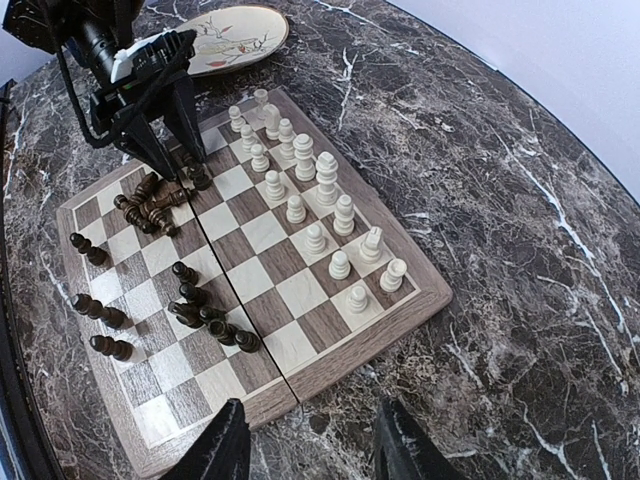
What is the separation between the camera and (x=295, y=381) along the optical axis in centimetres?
22.8

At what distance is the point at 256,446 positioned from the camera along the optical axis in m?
0.23

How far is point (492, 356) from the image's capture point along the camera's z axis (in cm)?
25.0

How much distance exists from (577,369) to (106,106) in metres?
0.48

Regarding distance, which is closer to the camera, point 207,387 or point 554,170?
point 207,387

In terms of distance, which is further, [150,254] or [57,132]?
[57,132]

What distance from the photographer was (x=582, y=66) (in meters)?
0.31

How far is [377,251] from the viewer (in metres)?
0.25

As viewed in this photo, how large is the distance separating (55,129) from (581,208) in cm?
71.8

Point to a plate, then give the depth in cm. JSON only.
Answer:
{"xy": [225, 34], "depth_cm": 45.4}

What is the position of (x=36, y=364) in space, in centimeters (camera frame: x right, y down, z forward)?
(-27.8, 12.5, 25.4)

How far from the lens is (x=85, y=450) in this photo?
221mm

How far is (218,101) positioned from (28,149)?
321 millimetres

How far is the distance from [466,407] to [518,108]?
1.229 feet

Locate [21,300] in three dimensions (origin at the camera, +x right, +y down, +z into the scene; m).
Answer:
(-0.324, 0.067, 0.285)

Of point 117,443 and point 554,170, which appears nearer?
point 117,443

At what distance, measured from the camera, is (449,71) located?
0.41 meters

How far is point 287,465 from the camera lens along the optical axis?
0.727 ft
